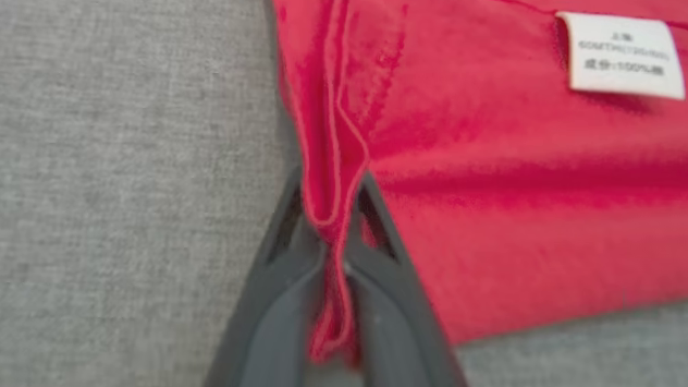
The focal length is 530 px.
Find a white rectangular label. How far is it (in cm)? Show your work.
Location: (622, 47)
Edge pixels: (571, 51), (678, 60)
Size in pixels = √((678 − 571)² + (60 − 51)²) = 107 px
Physical size ≈ 2.8 cm
Depth = focal length × physical size ÷ size in pixels = 530 × 2.8 ÷ 107 = 13.9 cm
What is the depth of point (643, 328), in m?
0.114
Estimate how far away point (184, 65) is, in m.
0.128
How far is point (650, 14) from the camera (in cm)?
15.8
